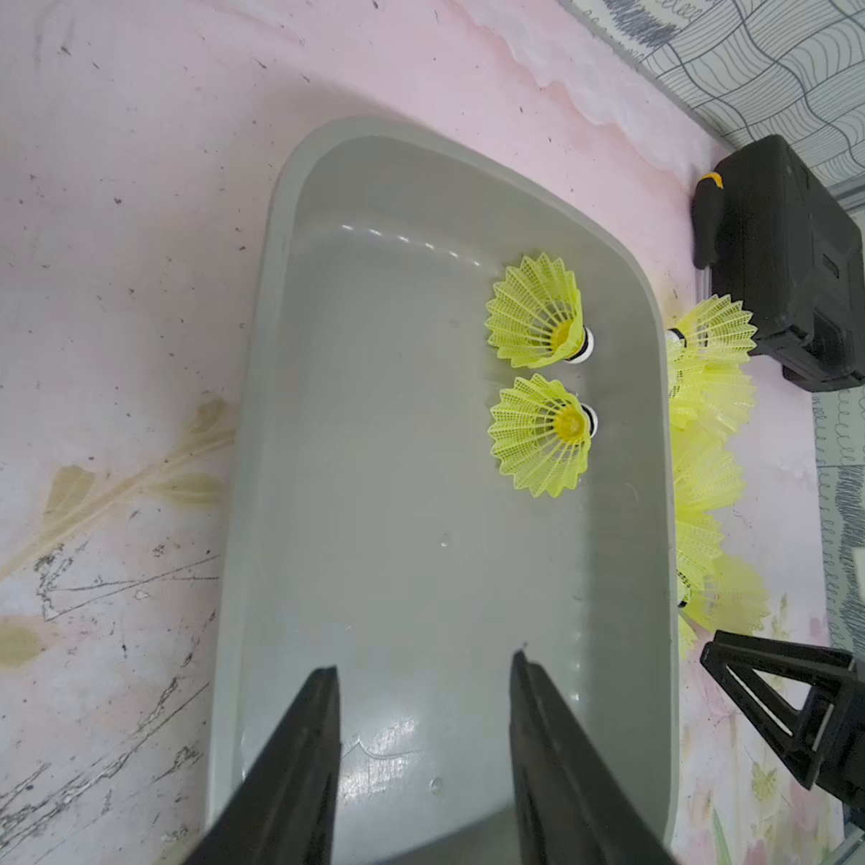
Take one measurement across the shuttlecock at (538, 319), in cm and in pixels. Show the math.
True span ≈ 6.2 cm
Opposite edges: (530, 258), (544, 365)
Apparent span = √((544 - 530)² + (365 - 258)²) = 108 px
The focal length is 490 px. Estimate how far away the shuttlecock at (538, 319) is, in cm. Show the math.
Depth = focal length × true span / apparent span = 490 × 6.2 / 108 = 28.1 cm
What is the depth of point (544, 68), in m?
0.370
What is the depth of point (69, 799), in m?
0.175
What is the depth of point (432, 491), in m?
0.272
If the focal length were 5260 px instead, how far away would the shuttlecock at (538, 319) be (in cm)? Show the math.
Depth = focal length × true span / apparent span = 5260 × 6.2 / 108 = 302.0 cm
